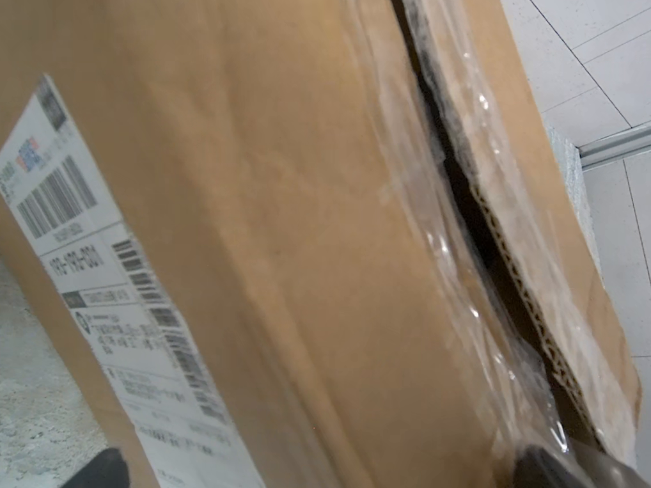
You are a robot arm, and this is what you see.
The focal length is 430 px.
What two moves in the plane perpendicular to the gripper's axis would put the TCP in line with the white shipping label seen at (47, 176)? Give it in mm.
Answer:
It's 64 mm to the left and 51 mm up in the gripper's frame.
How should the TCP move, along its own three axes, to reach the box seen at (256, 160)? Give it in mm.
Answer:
In the end effector's own frame, reaching the box seen at (256, 160) takes a move of 9 mm to the left, 65 mm up and 6 mm forward.
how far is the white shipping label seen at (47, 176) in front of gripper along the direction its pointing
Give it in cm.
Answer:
About 4 cm, forward only.
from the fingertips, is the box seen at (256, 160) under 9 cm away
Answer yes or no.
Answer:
Yes.
